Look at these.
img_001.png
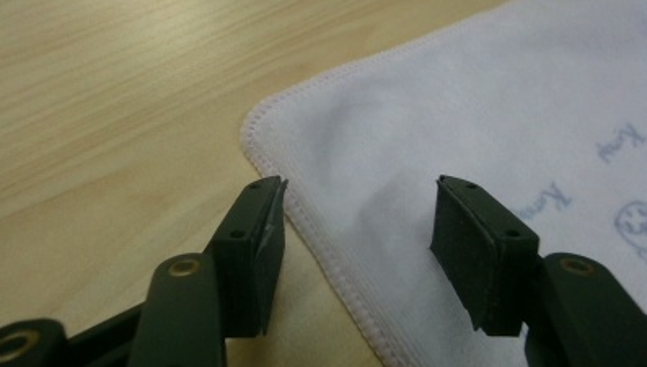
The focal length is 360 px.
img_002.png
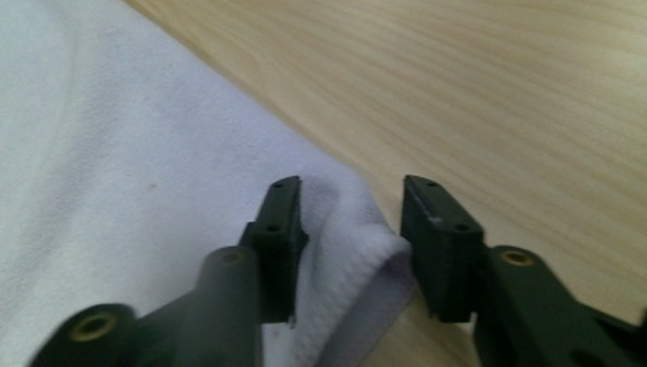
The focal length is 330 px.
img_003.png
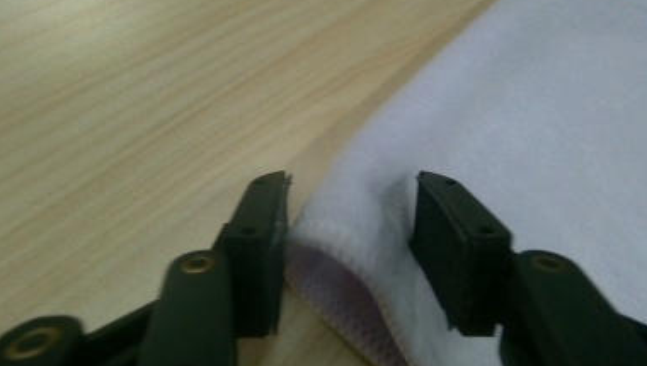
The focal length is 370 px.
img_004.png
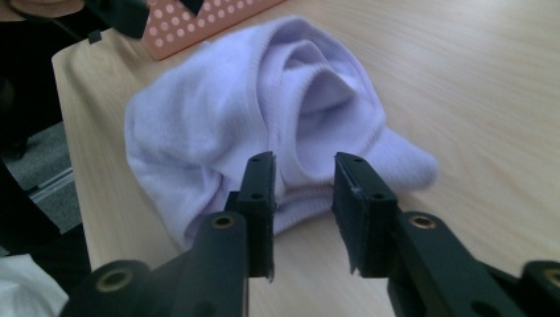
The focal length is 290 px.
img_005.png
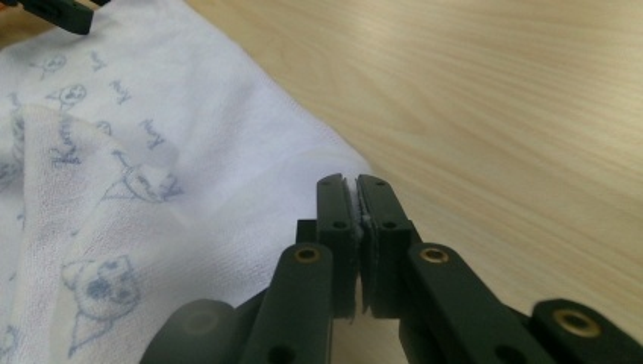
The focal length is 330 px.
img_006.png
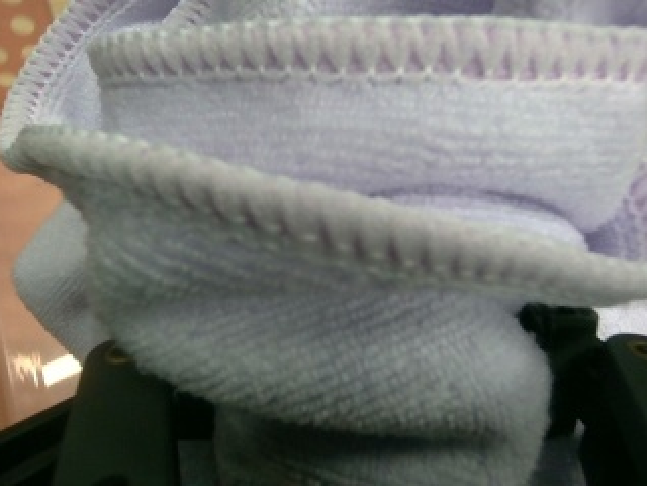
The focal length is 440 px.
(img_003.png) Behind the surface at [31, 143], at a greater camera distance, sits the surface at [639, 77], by 85 millimetres.
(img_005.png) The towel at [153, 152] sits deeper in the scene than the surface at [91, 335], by 96 millimetres.
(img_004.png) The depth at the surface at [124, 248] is 204 millimetres.
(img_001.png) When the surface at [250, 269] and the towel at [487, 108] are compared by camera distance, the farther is the towel at [487, 108].
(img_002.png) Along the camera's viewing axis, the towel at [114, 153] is 135 millimetres out.
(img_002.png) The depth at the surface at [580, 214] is 106 millimetres.
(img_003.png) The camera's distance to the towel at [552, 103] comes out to 168 millimetres.
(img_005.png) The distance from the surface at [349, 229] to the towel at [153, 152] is 152 millimetres.
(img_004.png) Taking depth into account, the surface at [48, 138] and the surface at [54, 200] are 491 millimetres apart.
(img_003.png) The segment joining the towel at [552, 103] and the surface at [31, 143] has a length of 201 millimetres.
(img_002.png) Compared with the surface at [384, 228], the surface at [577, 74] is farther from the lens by 37 millimetres.
